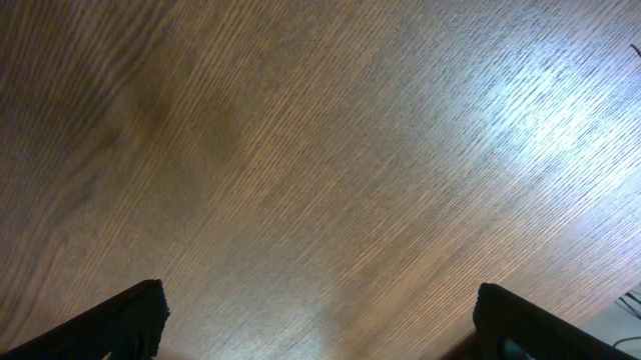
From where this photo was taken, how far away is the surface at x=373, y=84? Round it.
19cm
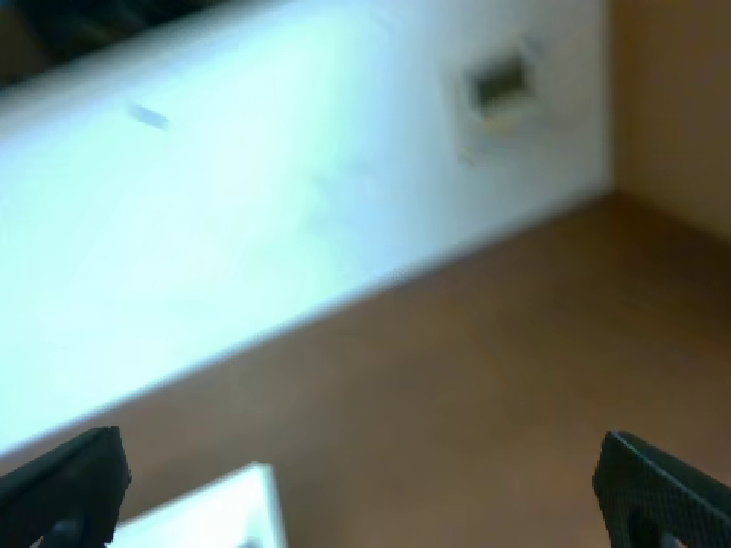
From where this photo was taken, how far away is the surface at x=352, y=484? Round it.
48cm
